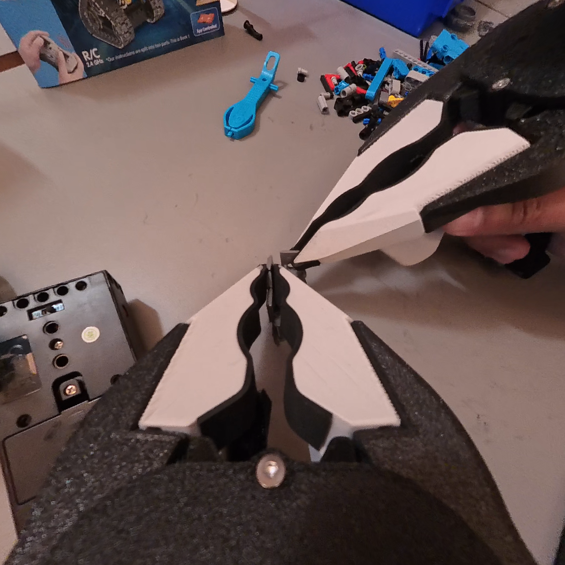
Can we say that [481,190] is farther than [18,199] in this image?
No

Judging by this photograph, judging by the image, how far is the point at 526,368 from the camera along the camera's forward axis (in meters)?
0.180

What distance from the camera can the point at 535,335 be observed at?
0.192m

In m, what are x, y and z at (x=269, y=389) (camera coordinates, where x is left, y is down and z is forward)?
(0.007, 0.062, 0.152)

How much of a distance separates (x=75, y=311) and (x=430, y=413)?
5.73 inches

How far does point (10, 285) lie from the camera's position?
155mm

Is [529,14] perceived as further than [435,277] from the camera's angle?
No

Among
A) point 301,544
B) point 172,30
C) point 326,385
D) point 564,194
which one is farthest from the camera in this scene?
point 172,30

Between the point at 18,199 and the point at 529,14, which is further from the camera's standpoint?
the point at 18,199

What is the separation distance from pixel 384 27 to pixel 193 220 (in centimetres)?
36.6

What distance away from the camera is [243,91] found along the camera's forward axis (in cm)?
26.3

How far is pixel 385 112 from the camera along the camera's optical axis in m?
0.271

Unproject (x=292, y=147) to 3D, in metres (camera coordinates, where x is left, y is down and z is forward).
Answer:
(-0.008, -0.115, 0.239)

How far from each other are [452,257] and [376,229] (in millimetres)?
124

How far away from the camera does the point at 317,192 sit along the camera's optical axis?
0.726 ft

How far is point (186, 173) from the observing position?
0.691 ft

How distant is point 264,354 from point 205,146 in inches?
6.93

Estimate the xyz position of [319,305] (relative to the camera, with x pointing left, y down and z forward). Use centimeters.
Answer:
(-1.4, 0.9, 10.4)

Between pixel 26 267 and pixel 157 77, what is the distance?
20.5cm

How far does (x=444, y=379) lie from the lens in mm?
169

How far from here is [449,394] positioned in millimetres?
165

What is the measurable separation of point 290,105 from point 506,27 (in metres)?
0.171

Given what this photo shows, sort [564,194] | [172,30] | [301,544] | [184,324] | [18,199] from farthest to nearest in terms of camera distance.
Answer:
[172,30] → [18,199] → [564,194] → [184,324] → [301,544]
